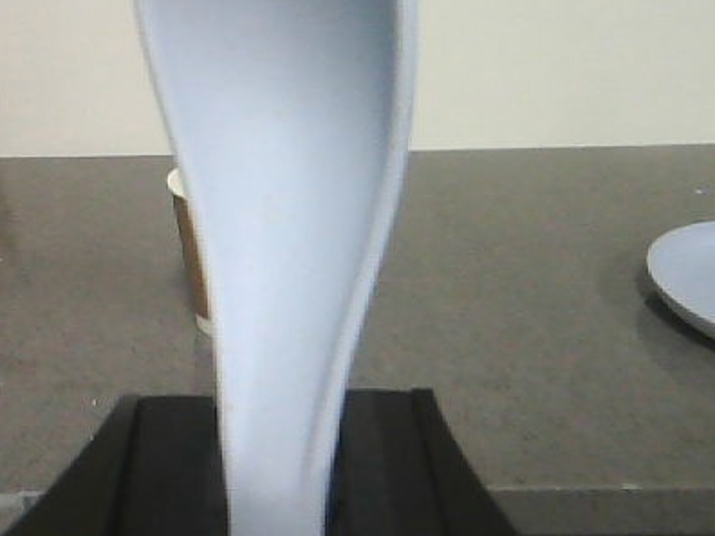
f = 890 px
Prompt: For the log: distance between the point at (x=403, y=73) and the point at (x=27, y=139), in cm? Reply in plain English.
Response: The point at (x=27, y=139) lies at a distance from the point at (x=403, y=73) of about 105.9 centimeters.

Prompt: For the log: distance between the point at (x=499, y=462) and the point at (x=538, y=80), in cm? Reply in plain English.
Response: The point at (x=538, y=80) lies at a distance from the point at (x=499, y=462) of about 61.1 centimeters.

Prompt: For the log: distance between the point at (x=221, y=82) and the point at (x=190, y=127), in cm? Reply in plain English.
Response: The point at (x=190, y=127) lies at a distance from the point at (x=221, y=82) of about 0.8 centimeters.

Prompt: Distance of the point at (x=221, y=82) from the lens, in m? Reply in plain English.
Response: The estimated depth of the point at (x=221, y=82) from the camera is 0.121 meters.

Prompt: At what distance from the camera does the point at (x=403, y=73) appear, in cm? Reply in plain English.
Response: From the viewpoint of this photo, the point at (x=403, y=73) is 11.4 centimeters away.

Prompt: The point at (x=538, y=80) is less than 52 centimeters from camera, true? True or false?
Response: false

